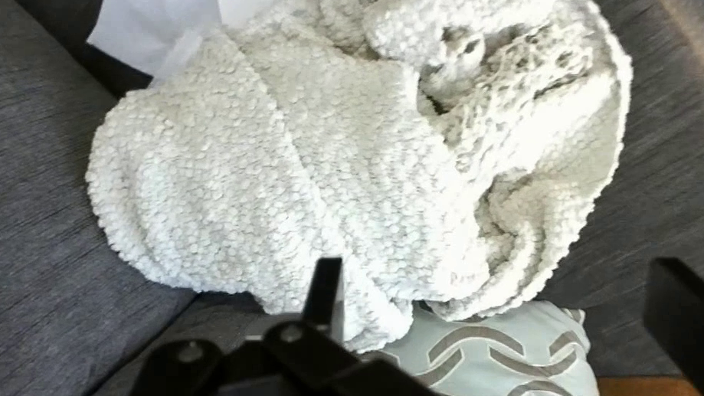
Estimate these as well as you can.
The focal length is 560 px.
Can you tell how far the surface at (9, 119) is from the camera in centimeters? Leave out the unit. 62.6
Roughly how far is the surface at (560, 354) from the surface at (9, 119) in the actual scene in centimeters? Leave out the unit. 68.0
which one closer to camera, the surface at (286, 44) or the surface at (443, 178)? surface at (443, 178)
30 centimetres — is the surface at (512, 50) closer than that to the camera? nope
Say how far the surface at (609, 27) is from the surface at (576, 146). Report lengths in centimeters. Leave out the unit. 15.0
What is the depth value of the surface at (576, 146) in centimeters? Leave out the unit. 64.6
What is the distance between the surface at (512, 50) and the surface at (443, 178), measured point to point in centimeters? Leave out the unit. 21.1
